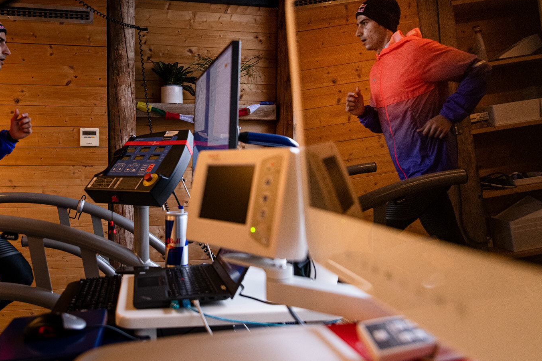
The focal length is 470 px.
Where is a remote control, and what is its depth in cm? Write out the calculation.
Location: (395, 340)
Edge pixels: (357, 333), (435, 346)
Size in pixels = √((435 − 357)² + (346 − 333)²) = 79 px
Actual size ≈ 12.1 cm
Depth = focal length × actual size ÷ size in pixels = 470 × 12.1 ÷ 79 = 72.0 cm
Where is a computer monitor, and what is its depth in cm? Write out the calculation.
Location: (217, 102)
Edge pixels: (196, 165), (232, 41)
Size in pixels = √((232 − 196)² + (165 − 41)²) = 129 px
Actual size ≈ 43.2 cm
Depth = focal length × actual size ÷ size in pixels = 470 × 43.2 ÷ 129 = 157.4 cm
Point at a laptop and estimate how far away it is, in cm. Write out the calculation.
Location: (186, 283)
Edge pixels: (134, 290), (245, 273)
Size in pixels = √((245 − 134)² + (290 − 273)²) = 112 px
Actual size ≈ 28.4 cm
Depth = focal length × actual size ÷ size in pixels = 470 × 28.4 ÷ 112 = 119.2 cm
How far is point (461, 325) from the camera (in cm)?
53.1
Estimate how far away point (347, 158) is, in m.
0.766
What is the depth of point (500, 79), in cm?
52.4
